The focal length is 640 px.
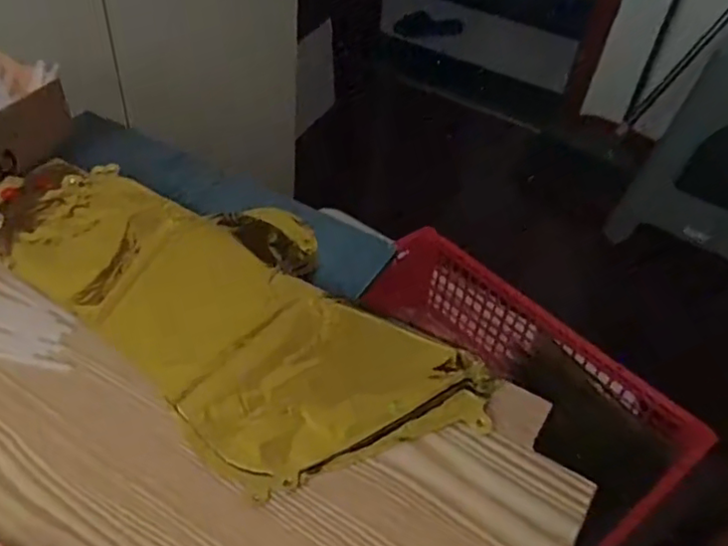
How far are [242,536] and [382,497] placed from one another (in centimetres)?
8.8

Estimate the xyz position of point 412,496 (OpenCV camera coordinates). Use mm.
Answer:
(29, 137, 399)

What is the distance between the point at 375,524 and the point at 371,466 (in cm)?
3.6

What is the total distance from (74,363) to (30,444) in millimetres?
64

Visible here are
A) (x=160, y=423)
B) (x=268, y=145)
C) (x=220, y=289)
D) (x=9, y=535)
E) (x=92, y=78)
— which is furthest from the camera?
(x=92, y=78)

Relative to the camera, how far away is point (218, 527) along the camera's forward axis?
0.369 m

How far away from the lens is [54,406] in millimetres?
415

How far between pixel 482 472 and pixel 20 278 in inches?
15.03

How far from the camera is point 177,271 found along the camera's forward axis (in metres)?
0.515

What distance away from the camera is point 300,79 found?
638 millimetres

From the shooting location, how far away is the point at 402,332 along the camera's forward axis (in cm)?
48.7

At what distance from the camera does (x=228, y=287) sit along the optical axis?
1.675 ft

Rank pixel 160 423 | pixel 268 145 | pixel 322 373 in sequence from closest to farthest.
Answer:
pixel 160 423 < pixel 322 373 < pixel 268 145

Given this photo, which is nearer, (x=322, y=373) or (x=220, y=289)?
(x=322, y=373)

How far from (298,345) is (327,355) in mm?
24

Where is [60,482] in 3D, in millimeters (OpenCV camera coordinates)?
(-189, 131, 381)

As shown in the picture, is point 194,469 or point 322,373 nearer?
point 194,469

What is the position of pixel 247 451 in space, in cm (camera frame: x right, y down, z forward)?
(-7.5, 11.5, 40.7)

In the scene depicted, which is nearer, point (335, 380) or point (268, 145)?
point (335, 380)

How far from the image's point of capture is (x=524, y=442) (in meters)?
0.429

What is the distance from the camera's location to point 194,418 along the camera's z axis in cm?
41.9

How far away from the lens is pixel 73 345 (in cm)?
44.8

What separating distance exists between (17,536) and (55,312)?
175 mm
